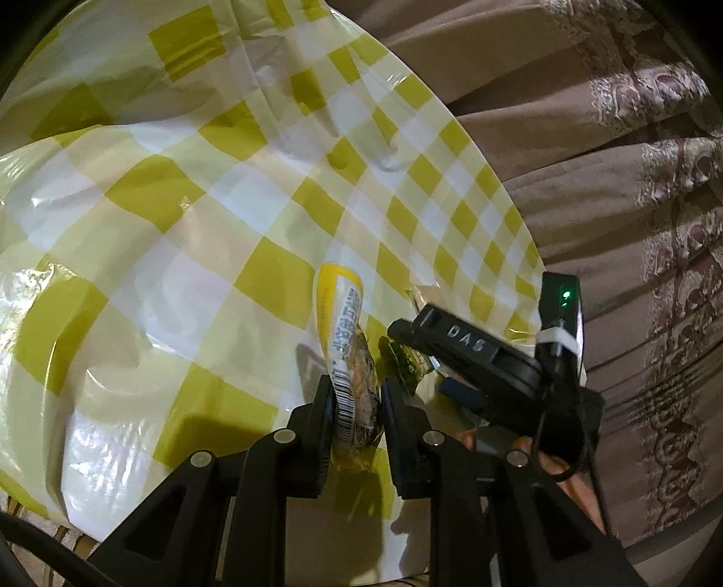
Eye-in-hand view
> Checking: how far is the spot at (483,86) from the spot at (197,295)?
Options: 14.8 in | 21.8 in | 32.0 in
21.8 in
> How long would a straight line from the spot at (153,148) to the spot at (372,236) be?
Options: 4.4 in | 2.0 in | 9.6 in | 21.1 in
9.6 in
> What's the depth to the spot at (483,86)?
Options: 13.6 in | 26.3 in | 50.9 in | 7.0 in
13.6 in
